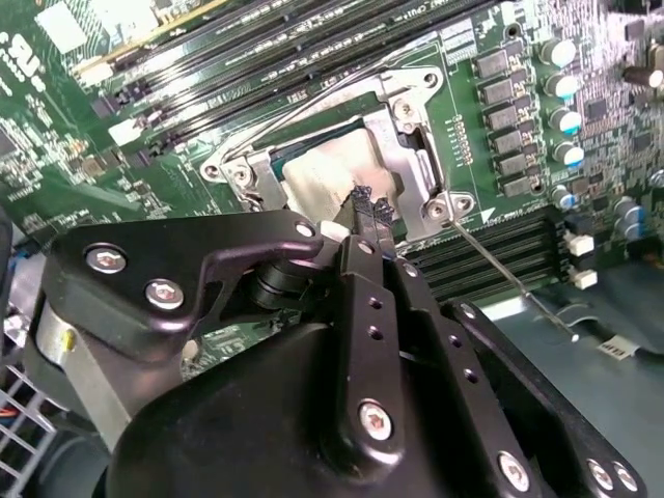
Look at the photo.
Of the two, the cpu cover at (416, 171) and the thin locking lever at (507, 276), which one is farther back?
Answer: thin locking lever
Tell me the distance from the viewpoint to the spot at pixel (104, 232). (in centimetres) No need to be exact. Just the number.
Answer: 8
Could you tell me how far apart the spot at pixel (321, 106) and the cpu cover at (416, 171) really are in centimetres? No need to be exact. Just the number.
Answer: 4
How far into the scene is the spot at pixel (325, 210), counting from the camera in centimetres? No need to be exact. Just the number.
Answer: 17
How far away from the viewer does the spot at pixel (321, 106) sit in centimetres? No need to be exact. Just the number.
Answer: 16
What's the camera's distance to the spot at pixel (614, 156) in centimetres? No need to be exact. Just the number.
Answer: 17
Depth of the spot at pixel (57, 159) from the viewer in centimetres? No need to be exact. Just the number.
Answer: 17
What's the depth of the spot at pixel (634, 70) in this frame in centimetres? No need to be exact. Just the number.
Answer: 15
